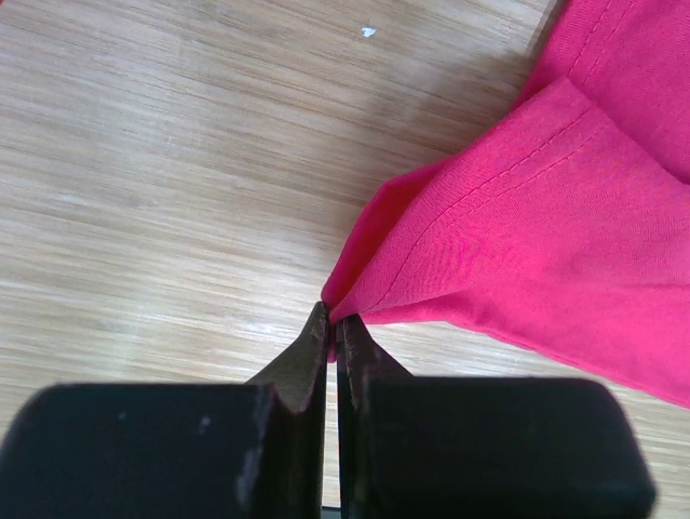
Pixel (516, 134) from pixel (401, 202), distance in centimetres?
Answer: 4.4
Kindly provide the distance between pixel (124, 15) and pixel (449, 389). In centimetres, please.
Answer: 13.7
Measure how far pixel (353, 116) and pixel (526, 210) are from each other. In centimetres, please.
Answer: 7.3
